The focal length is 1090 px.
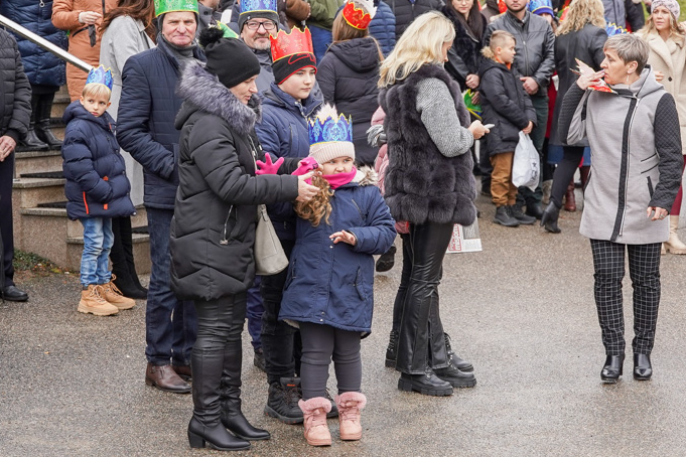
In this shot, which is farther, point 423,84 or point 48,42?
point 48,42

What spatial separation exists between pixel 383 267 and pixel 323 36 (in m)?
3.06

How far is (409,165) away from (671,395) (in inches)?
80.8

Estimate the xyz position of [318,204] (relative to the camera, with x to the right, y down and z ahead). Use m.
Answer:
(-0.12, -0.12, 5.53)

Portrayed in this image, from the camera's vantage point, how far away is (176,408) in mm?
6167

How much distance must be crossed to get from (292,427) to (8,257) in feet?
11.3

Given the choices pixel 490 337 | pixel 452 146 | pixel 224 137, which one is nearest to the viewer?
pixel 224 137

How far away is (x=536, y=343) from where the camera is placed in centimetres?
743

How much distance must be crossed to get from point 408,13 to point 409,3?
0.37 feet

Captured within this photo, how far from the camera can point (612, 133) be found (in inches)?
263

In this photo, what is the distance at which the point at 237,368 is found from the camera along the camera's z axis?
5.62 metres

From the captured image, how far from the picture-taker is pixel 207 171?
5.26 metres

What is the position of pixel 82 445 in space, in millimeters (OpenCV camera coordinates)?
(-1328, 1105, 5579)

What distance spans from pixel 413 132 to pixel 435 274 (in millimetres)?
859

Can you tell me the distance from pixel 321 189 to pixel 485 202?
6588mm

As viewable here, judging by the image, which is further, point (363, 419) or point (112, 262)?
point (112, 262)

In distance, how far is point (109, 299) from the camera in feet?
26.8

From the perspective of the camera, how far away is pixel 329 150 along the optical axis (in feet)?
18.6

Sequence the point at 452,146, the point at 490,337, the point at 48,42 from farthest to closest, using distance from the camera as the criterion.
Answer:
the point at 48,42
the point at 490,337
the point at 452,146

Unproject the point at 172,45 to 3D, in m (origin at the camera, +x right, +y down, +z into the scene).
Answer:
(-1.01, -1.09, 6.46)

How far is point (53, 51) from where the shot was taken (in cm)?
924

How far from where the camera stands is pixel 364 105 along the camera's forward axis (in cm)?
880

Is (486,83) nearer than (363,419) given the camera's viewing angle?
No
